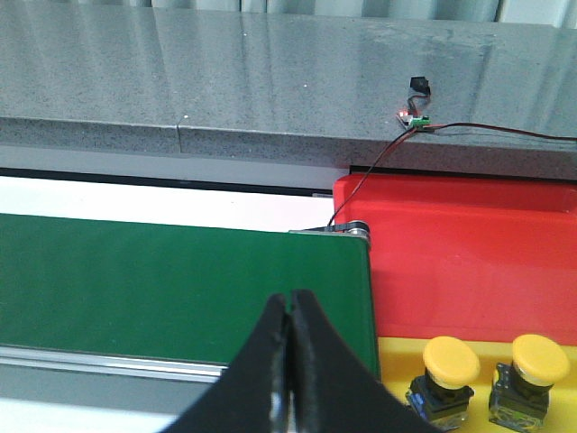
Work out how much farther the spot at pixel (113, 171) lies from the camera than the spot at pixel (435, 411) does. Measure in cm.
=> It's 29.6 cm deeper.
What is the distance between the camera and the spot at pixel (426, 408) (cm)?
=> I'd estimate 32.7 cm.
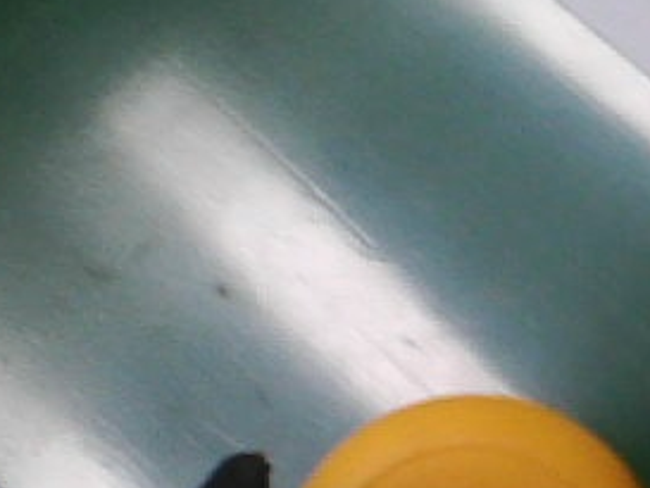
What is the distance between the camera and the spot at pixel (613, 422) (cm)?
=> I'd estimate 22.2 cm.
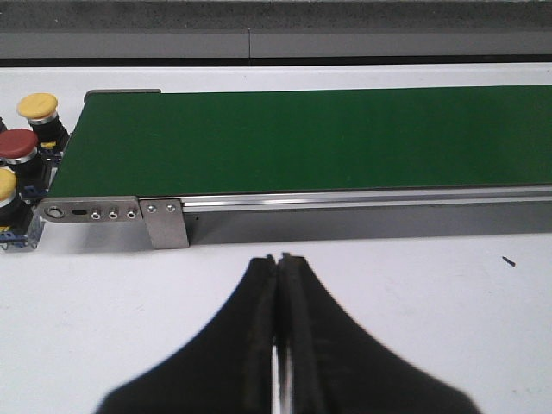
What is the distance between the camera and the spot at pixel (144, 361) (cm)?
=> I'd estimate 32.7 cm.
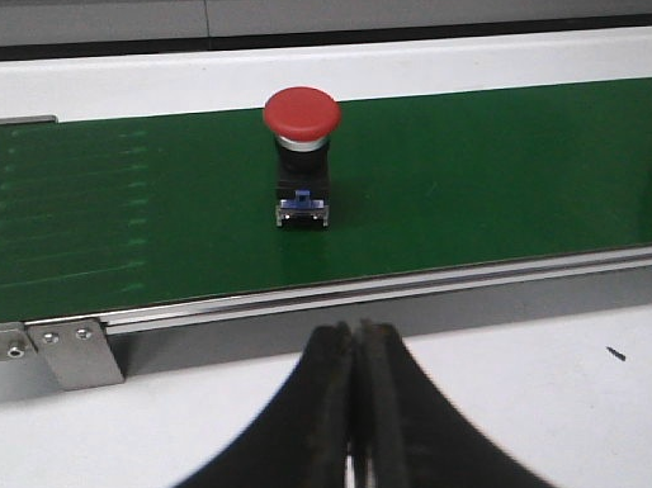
What is the distance between the camera and the spot at pixel (595, 65) (cm)?
=> I'd estimate 57.5 cm.
